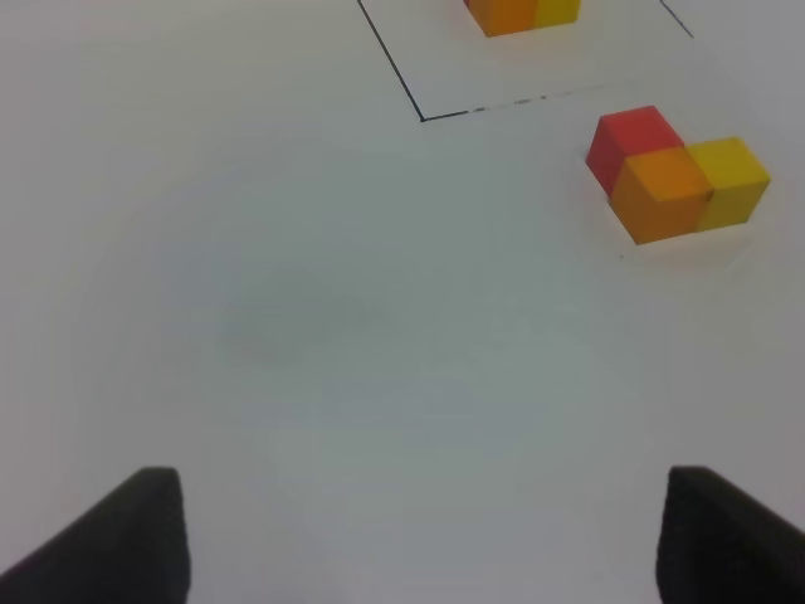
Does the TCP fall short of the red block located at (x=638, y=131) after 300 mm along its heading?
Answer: Yes.
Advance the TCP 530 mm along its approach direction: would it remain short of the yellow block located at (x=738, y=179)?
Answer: No.
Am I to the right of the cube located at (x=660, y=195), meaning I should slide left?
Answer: No.
